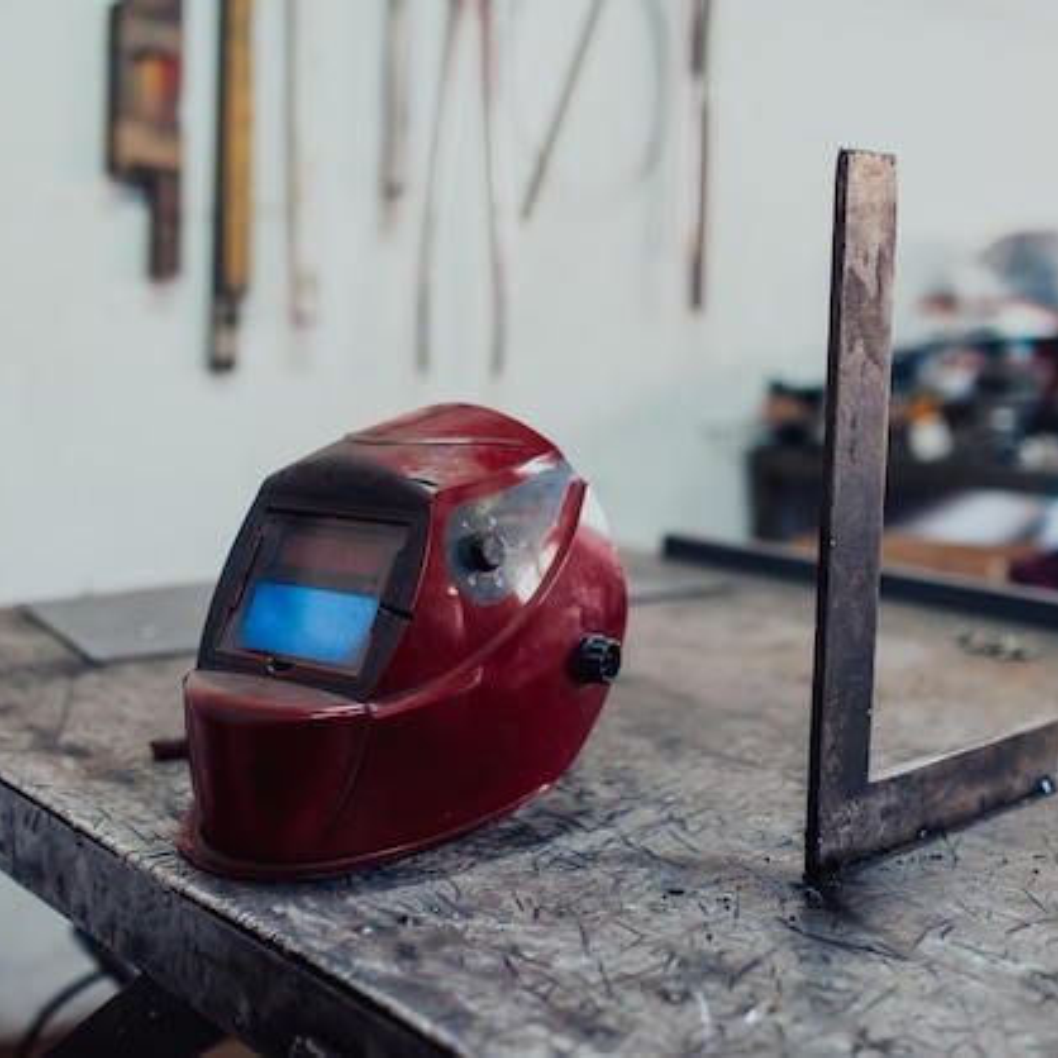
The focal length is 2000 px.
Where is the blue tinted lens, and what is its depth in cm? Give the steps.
Location: (307, 623)
Edges: (241, 618), (370, 628)
Size in pixels = √((370 − 241)² + (628 − 618)²) = 129 px
Actual size ≈ 7.5 cm
Depth = focal length × actual size / size in pixels = 2000 × 7.5 / 129 = 116.3 cm
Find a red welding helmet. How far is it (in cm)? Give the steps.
Location: (398, 649)
Edges: (216, 866), (555, 451)
Size in pixels = √((555 − 216)² + (866 − 451)²) = 536 px
Actual size ≈ 31.2 cm
Depth = focal length × actual size / size in pixels = 2000 × 31.2 / 536 = 116.4 cm
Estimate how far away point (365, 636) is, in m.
1.131
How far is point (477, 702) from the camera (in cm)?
116.0
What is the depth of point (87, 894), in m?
1.192
